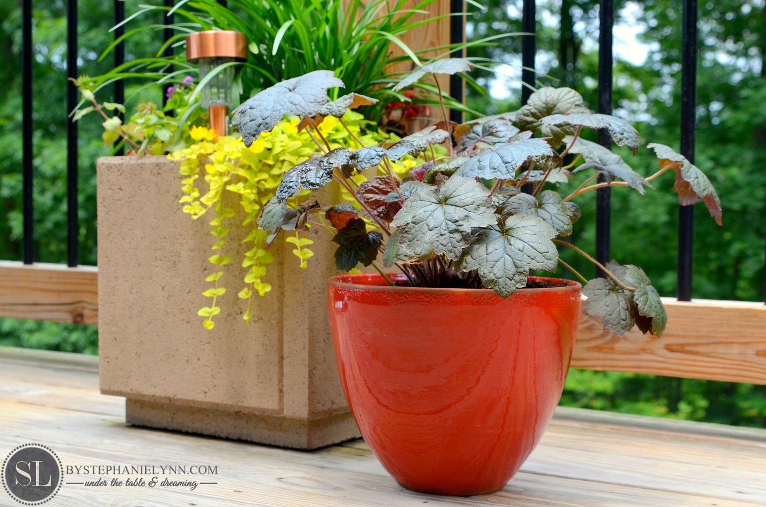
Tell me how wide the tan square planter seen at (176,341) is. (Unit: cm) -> roughly 37.0 centimetres
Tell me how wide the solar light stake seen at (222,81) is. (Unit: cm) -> roughly 7.5 centimetres
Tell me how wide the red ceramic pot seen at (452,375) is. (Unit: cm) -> roughly 23.1 centimetres
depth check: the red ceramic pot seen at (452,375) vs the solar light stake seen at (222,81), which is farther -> the solar light stake
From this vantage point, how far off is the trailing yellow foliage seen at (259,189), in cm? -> roughly 125.5 centimetres
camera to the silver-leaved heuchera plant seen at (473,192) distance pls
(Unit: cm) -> roughly 102.2 centimetres
